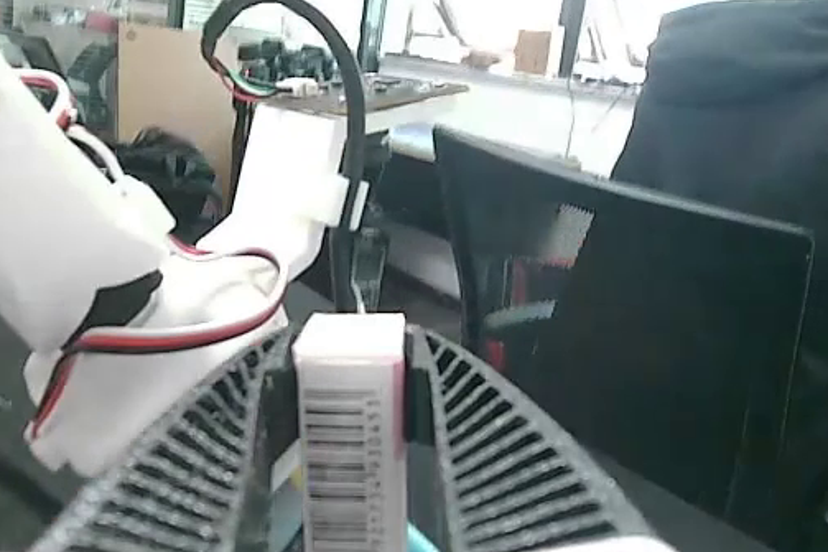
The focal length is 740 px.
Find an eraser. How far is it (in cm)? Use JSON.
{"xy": [353, 477], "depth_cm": 13.1}
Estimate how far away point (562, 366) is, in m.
0.800
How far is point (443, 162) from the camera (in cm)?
87.3
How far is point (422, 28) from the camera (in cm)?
305.6
